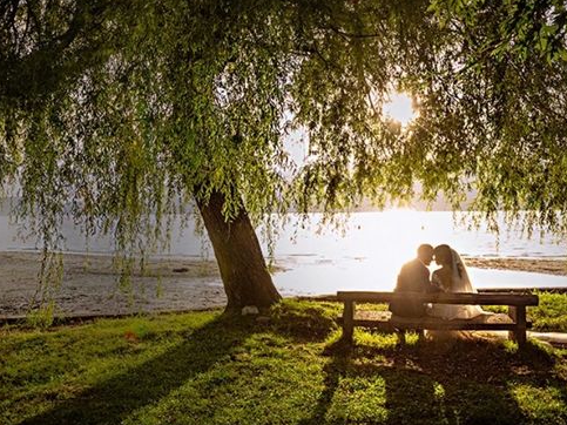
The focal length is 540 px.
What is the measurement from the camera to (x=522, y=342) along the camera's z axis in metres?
8.54

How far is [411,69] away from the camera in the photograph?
6.38m

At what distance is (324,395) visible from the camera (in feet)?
23.0

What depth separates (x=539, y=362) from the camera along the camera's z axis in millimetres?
8122

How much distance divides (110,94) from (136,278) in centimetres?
2696

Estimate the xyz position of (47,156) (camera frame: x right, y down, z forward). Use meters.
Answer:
(-2.59, -0.62, 5.96)

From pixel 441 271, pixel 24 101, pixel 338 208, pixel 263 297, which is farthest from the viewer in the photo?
pixel 263 297

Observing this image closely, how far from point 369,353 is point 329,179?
137 inches

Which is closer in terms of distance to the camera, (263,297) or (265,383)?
(265,383)

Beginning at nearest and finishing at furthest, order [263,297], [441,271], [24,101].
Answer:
[24,101] < [441,271] < [263,297]

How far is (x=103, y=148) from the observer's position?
6.01 meters

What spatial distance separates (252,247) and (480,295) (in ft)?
17.2

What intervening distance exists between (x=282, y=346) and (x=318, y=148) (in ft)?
13.8

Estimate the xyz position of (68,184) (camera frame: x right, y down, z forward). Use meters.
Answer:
(-2.59, -0.34, 6.55)

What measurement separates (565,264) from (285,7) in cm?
3757

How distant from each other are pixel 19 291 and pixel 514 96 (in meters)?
25.0

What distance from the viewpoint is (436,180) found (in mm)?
7200

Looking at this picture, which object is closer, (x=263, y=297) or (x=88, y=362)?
(x=88, y=362)

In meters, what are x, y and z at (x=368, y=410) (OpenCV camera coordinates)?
(1.00, 2.33, 6.47)

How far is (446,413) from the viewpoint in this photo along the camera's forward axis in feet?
20.7

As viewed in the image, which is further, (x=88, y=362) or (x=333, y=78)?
(x=88, y=362)

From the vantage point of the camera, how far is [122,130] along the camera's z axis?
19.1 ft

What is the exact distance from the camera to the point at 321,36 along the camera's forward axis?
19.7 feet
